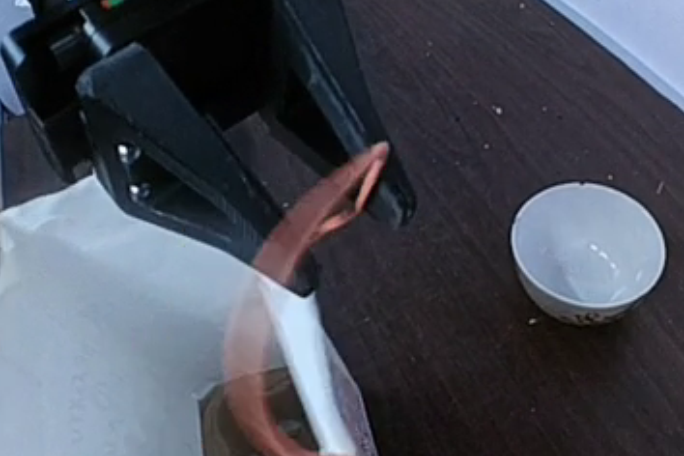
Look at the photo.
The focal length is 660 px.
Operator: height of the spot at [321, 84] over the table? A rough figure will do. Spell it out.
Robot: thirty-four centimetres
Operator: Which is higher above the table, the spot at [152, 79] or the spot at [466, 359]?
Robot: the spot at [152, 79]
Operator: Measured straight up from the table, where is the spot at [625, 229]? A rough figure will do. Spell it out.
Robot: five centimetres
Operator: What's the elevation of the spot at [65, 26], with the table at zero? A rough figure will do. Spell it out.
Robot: thirty-seven centimetres
